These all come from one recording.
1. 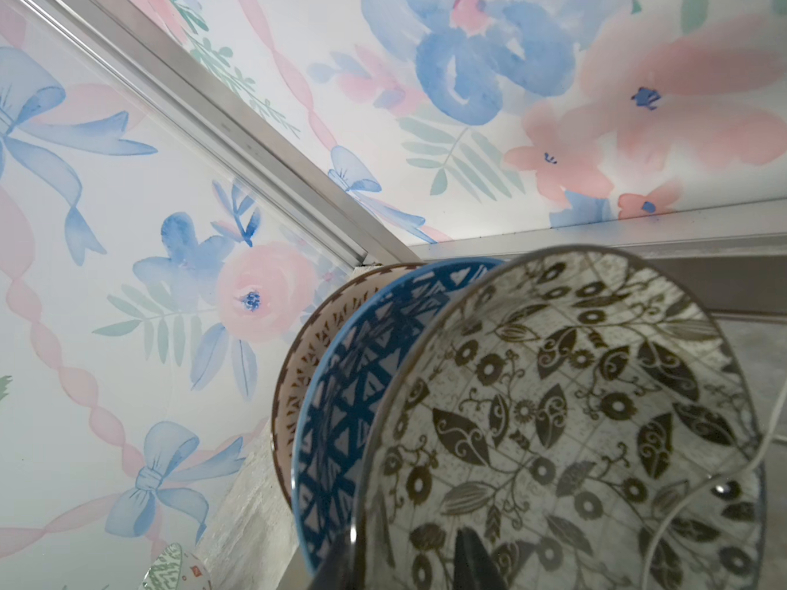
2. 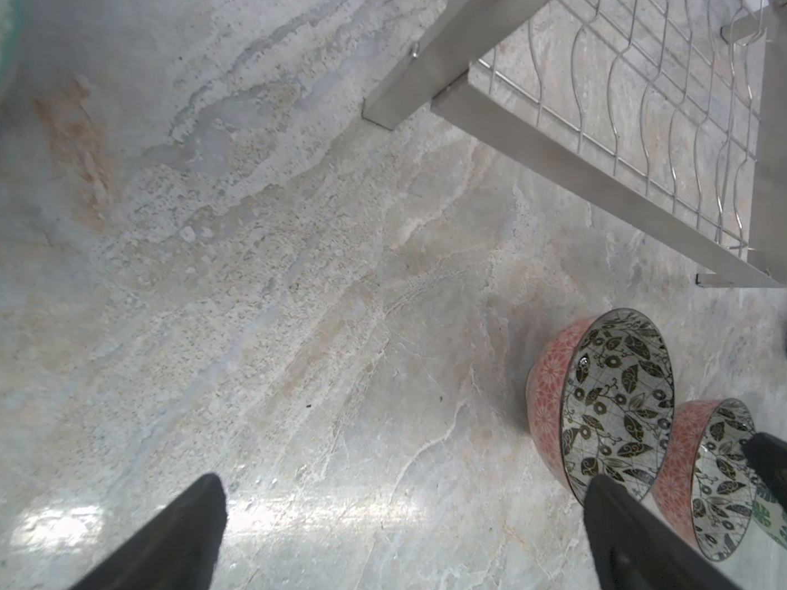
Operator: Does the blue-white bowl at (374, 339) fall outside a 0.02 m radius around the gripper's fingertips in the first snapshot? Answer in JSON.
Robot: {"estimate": true}
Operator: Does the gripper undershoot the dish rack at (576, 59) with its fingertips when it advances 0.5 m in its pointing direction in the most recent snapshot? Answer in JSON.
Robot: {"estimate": false}
